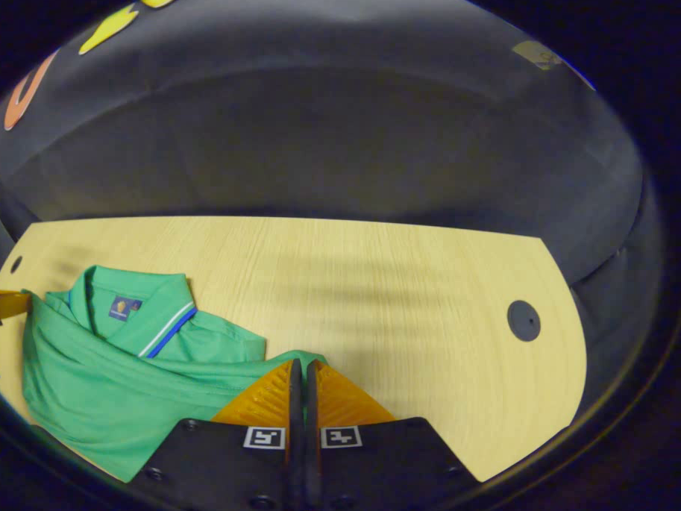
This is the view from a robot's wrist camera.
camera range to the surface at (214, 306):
17.8cm.
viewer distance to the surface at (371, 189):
24.4cm.
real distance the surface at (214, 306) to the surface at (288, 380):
10.9cm.
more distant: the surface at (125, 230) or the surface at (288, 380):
The surface at (125, 230).
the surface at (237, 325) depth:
16.8cm.
